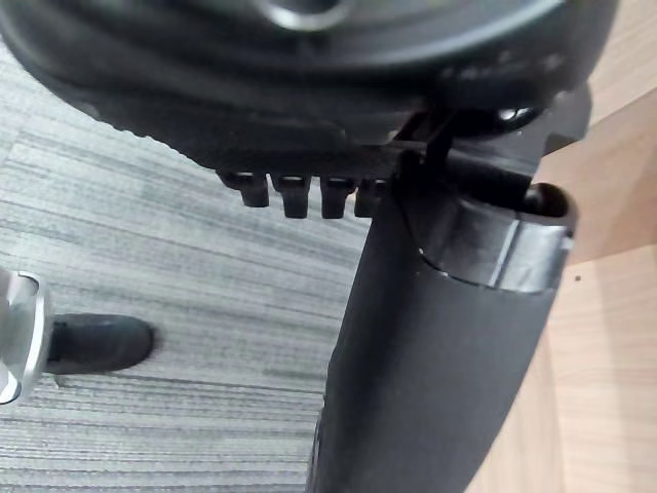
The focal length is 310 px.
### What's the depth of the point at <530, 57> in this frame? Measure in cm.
3.9

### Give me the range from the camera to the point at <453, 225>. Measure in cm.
4.2

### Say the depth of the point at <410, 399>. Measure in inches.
1.9

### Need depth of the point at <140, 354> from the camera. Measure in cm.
39.8

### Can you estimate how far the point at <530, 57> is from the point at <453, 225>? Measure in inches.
0.9

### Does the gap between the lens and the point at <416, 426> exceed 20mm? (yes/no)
yes

